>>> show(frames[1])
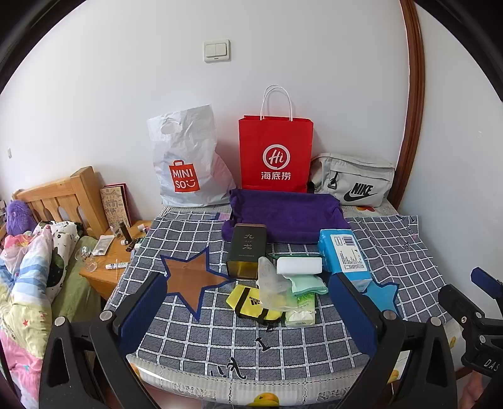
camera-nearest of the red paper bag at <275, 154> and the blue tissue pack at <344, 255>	the blue tissue pack
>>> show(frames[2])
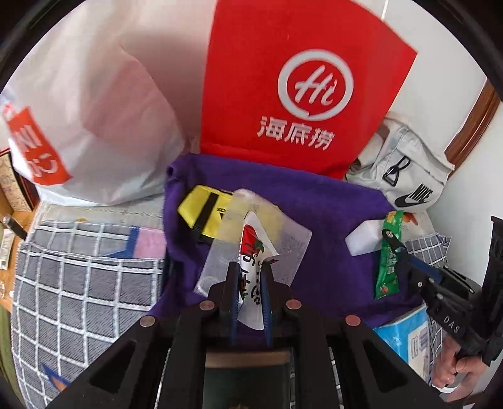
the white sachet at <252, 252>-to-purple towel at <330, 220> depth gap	5.9 inches
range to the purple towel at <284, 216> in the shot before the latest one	23.2 inches
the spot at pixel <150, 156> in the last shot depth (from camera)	7.0 inches
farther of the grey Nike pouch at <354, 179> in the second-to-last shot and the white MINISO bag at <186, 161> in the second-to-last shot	the grey Nike pouch
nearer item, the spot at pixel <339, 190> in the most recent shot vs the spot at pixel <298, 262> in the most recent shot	the spot at pixel <298, 262> in the most recent shot
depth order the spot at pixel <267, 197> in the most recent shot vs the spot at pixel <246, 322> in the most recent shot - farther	the spot at pixel <267, 197> in the most recent shot
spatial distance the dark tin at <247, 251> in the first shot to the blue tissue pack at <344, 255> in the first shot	8.5 inches
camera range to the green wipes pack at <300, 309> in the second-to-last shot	12.2 inches
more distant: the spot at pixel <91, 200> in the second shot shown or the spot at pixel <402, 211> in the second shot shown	the spot at pixel <402, 211> in the second shot shown
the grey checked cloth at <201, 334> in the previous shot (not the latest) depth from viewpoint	12.1 inches
